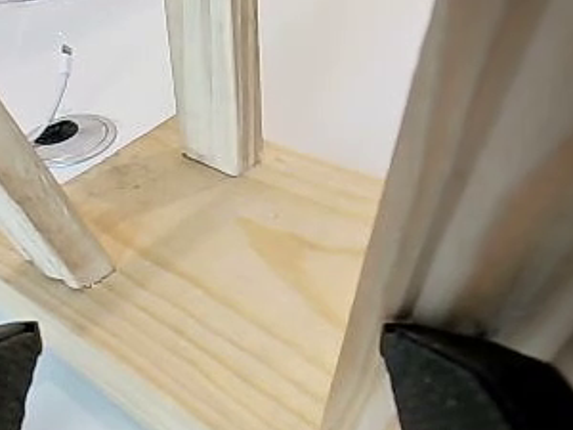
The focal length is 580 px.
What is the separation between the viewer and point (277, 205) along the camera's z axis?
0.238 m

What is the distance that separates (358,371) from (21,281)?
5.86 inches

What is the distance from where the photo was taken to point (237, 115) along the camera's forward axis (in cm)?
24.3

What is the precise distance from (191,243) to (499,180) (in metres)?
0.156

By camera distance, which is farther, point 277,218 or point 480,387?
point 277,218

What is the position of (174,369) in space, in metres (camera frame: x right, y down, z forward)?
(-0.034, 0.048, 0.172)

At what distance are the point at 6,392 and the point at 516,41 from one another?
80 millimetres

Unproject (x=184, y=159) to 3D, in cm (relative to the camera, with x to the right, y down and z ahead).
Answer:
(-4.7, -2.5, 26.8)

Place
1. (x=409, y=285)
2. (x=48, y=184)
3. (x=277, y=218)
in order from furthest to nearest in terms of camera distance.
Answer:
1. (x=277, y=218)
2. (x=48, y=184)
3. (x=409, y=285)

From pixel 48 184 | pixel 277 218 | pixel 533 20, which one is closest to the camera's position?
pixel 533 20

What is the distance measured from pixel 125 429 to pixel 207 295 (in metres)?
0.054

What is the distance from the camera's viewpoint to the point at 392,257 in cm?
8.9

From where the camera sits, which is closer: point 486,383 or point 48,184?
point 486,383

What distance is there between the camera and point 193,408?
6.34 inches

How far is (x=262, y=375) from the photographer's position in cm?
17.0

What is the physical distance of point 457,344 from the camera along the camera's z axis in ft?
0.265

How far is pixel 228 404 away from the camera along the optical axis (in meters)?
0.162

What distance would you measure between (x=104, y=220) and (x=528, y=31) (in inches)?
7.67

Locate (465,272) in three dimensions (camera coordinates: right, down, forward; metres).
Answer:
(0.024, 0.008, 0.084)

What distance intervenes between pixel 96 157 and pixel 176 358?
0.181 metres

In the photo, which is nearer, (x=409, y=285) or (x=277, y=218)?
(x=409, y=285)

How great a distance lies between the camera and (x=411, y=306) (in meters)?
0.092

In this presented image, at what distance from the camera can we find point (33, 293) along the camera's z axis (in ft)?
0.659
